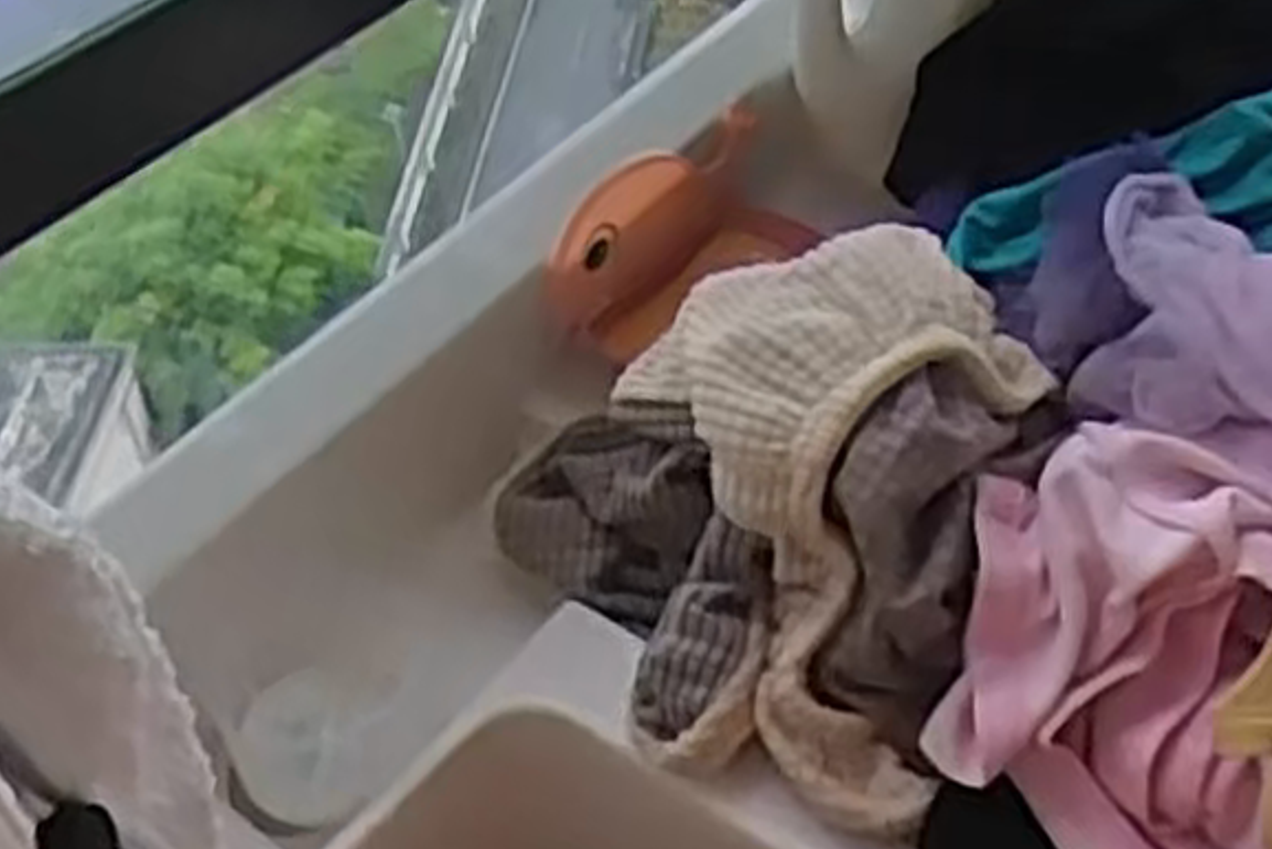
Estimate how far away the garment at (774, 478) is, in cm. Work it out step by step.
Edge pixels: (876, 224), (713, 774)
Physical span ≈ 21.8 cm
Span in the image = √((876 − 713)² + (774 − 224)²) = 574 px
Focal length ≈ 1650 px
Depth = focal length × physical span ÷ span in the image = 1650 × 21.8 ÷ 574 = 62.7 cm
